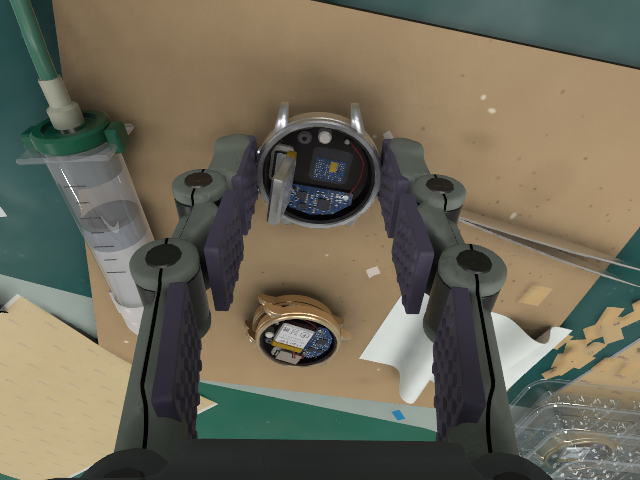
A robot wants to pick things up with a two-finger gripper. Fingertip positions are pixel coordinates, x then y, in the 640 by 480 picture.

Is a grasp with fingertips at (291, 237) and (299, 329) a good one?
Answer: No

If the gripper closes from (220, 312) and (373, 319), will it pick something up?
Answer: Yes

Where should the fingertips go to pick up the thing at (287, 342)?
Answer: [[223, 313], [370, 319]]

